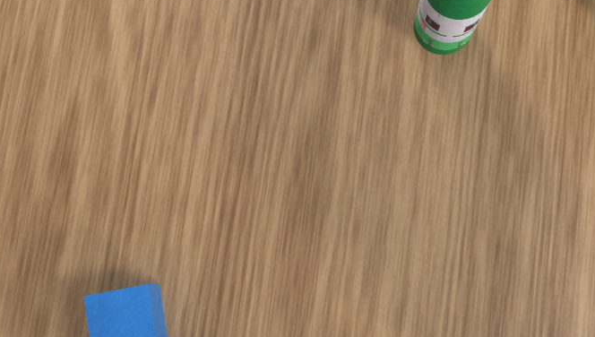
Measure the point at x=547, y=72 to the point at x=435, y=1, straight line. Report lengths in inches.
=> 6.3 inches
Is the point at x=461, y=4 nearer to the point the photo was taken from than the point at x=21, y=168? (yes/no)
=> yes
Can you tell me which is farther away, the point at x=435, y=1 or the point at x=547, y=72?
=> the point at x=547, y=72
